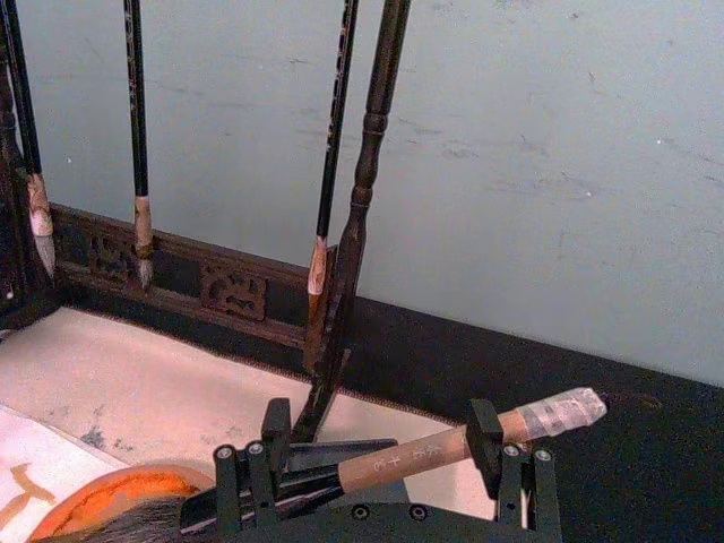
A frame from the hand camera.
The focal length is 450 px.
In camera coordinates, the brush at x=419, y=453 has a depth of 6.7 in.
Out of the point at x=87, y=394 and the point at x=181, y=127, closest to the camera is the point at x=87, y=394.
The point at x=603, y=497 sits 11.4 in from the camera.
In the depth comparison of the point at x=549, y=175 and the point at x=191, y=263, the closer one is the point at x=191, y=263.
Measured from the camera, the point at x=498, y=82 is 14.5 in away.
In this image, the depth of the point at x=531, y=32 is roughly 13.7 in.
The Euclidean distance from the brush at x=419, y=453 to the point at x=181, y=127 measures 16.5 in.
